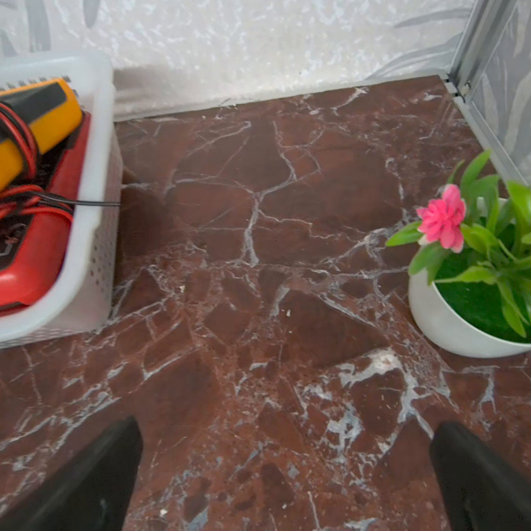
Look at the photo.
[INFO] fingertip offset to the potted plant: 4.8 in right / 0.3 in up / 3.0 in forward
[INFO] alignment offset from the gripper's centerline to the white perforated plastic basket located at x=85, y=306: 5.8 in left / 1.8 in down
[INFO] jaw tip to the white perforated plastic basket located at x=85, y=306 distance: 7.8 in
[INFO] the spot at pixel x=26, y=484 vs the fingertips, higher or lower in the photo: lower
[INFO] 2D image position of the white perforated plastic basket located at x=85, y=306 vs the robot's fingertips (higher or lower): higher
